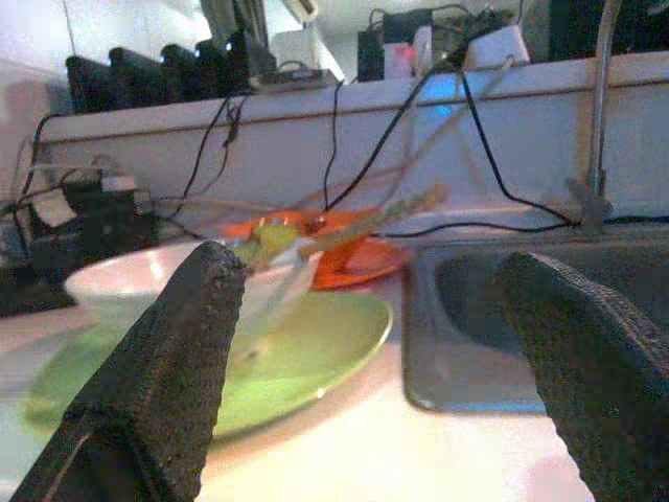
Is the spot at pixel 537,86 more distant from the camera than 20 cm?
Yes.
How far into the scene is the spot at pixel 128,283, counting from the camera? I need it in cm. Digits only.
28.2
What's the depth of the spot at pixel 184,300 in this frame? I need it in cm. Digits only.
7.5
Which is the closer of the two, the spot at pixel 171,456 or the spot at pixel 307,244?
spot at pixel 171,456
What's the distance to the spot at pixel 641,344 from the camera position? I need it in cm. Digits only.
6.3
